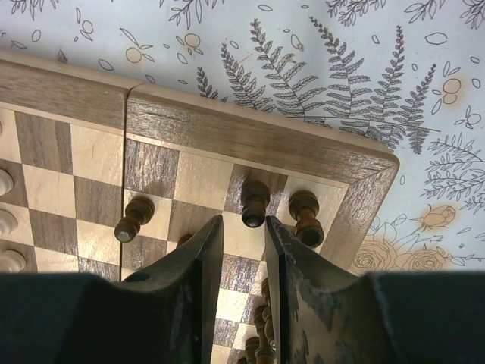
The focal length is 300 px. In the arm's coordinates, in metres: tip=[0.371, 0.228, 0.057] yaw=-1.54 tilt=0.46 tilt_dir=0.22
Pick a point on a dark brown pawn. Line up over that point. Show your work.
Dark brown pawn: at (140, 208)
Where the gripper would land: (242, 223)
Offset right in the image ~ -0.058 m
Offset up in the image ~ 0.000 m
Image right, in the arm's axes = (cos(yaw), sin(yaw)) = (cos(-1.54), sin(-1.54)) = (0.031, -1.000)
Image up, in the arm's axes = (-sin(yaw), cos(yaw)) = (1.000, 0.031)
Move = offset right * image right + offset up * image up = -0.058 * (0.031, -1.000) + 0.000 * (1.000, 0.031) = (-0.002, 0.058) m
Target = tip + move = (0.371, 0.228) + (-0.002, 0.058) = (0.369, 0.286) m
Length of the move = sqrt((-0.002)**2 + 0.058**2) = 0.058 m
Already lined up (within 0.02 m)? 0.058 >= 0.02, so no
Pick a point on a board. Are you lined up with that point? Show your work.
Board: at (184, 151)
Where the gripper would land: (242, 223)
Offset right in the image ~ -0.032 m
Offset up in the image ~ 0.031 m
Image right, in the arm's axes = (cos(yaw), sin(yaw)) = (cos(-1.54), sin(-1.54)) = (0.031, -1.000)
Image up, in the arm's axes = (-sin(yaw), cos(yaw)) = (1.000, 0.031)
Move = offset right * image right + offset up * image up = -0.032 * (0.031, -1.000) + 0.031 * (1.000, 0.031) = (0.030, 0.033) m
Target = tip + move = (0.371, 0.228) + (0.030, 0.033) = (0.401, 0.261) m
Length of the move = sqrt(0.030**2 + 0.033**2) = 0.045 m
Lined up (within 0.02 m)? 0.045 >= 0.02, so no
